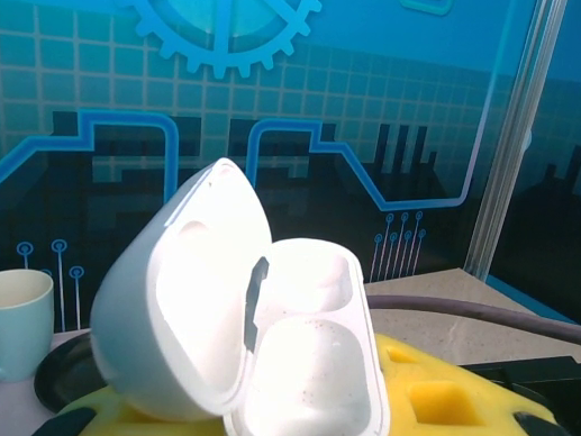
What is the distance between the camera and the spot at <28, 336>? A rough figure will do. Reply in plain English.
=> It's roughly 48 centimetres from the lens.
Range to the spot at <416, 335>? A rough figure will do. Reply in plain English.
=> It's about 68 centimetres away.
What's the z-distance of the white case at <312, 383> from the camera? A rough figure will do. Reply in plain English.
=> It's 7 centimetres away.
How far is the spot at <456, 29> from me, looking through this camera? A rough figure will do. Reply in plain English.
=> 72 centimetres from the camera.
